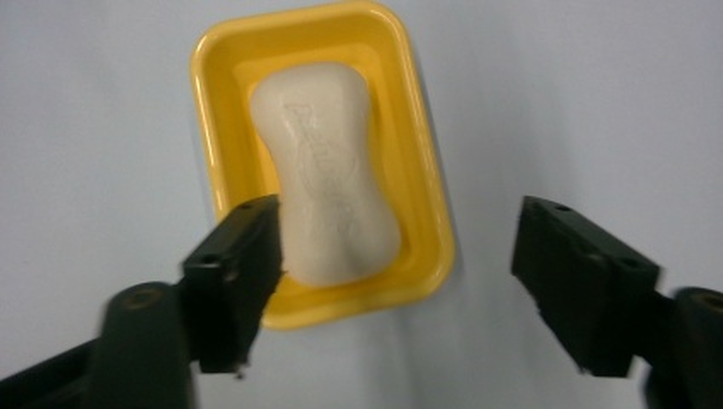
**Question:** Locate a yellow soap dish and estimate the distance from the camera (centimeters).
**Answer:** (205, 103), 15.0 cm

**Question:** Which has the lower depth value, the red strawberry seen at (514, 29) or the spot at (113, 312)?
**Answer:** No red strawberry in view, so I can't say.

